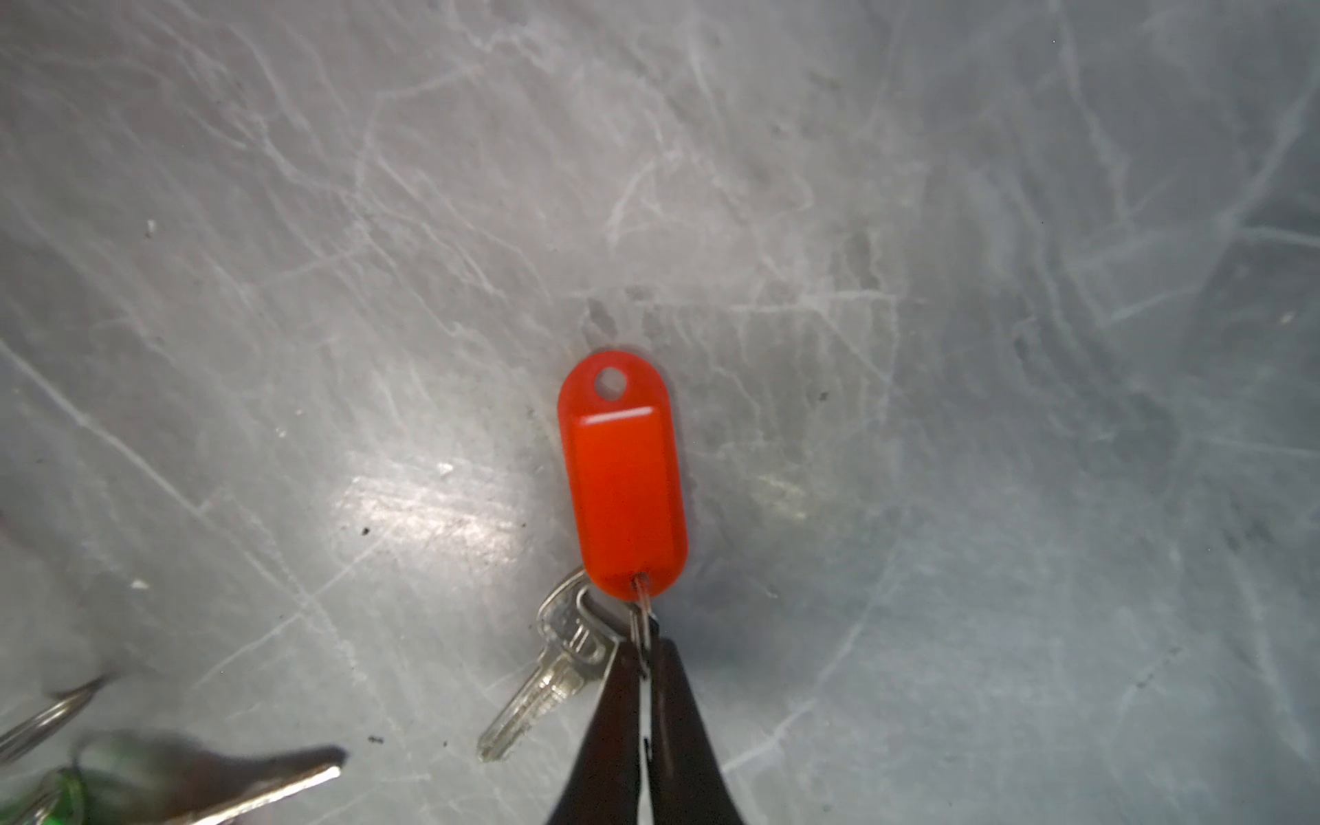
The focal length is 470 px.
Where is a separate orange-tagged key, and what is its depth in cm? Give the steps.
Location: (616, 427)
Endpoints: (604, 352), (642, 573)
Size in pixels = √((642 - 604)² + (573 - 352)²) = 224 px
True size ≈ 4.3 cm
Depth = focal length × true size / size in pixels = 470 × 4.3 / 224 = 9.0 cm
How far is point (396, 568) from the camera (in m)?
0.099
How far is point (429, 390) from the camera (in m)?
0.092
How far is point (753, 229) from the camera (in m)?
0.087
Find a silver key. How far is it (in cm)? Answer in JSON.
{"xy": [584, 634], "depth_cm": 10.3}
